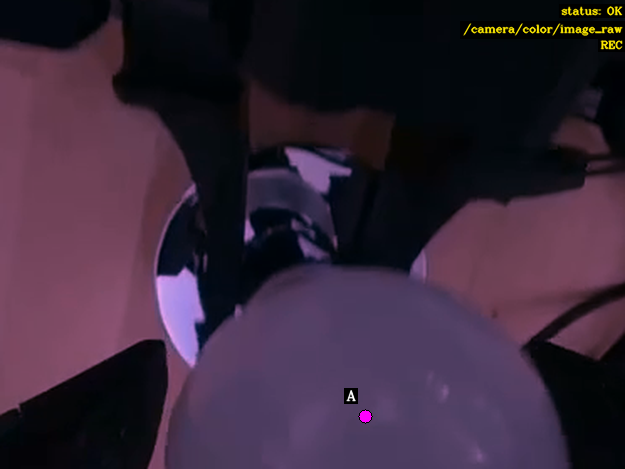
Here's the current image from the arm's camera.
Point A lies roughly 37 millimetres from the fingertips.
